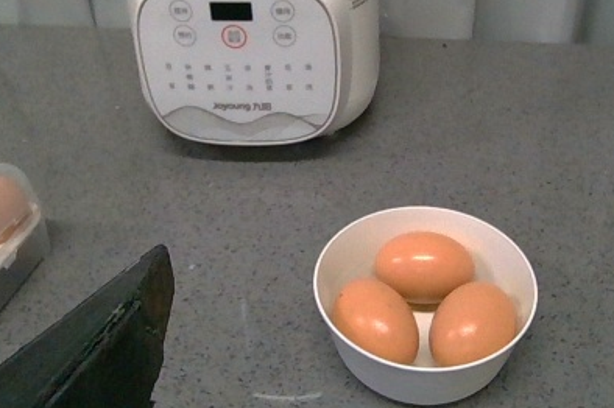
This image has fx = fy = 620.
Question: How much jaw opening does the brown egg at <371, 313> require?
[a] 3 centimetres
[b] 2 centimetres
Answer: [a] 3 centimetres

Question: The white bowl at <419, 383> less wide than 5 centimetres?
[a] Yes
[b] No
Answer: [b] No

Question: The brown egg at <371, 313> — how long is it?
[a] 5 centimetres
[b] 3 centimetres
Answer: [a] 5 centimetres

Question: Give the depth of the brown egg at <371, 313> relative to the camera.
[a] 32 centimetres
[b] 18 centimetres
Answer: [a] 32 centimetres

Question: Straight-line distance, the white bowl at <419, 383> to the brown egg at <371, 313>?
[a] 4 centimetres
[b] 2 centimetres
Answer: [a] 4 centimetres

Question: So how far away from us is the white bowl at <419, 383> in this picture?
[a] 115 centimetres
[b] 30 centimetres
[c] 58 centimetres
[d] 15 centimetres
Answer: [b] 30 centimetres

